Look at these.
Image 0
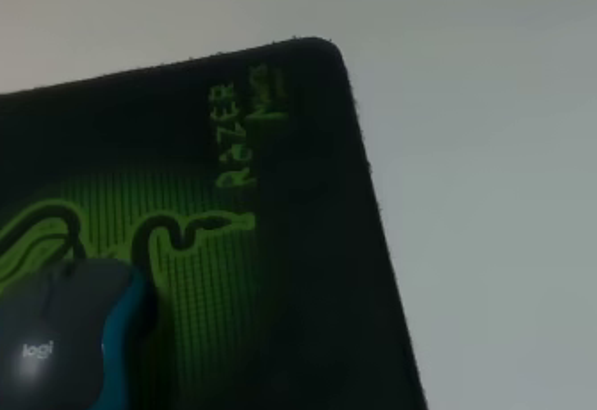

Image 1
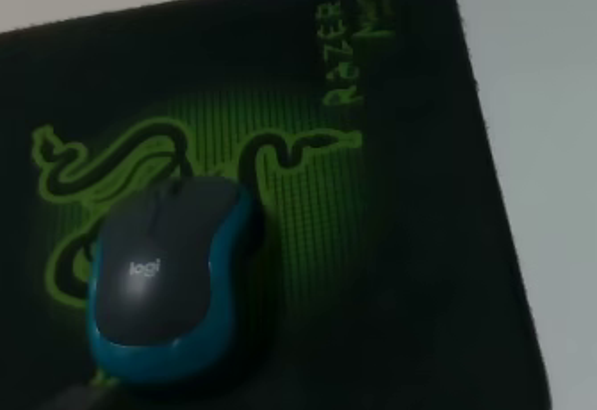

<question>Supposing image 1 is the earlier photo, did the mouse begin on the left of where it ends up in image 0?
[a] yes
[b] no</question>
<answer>b</answer>
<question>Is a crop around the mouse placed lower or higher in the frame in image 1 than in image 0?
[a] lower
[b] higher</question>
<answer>b</answer>
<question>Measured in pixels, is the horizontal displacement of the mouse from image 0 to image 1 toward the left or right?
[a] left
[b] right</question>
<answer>b</answer>
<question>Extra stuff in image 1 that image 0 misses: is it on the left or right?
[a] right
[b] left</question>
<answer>b</answer>
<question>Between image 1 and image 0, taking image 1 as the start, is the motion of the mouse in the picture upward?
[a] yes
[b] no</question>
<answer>b</answer>
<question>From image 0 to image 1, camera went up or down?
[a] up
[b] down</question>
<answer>b</answer>
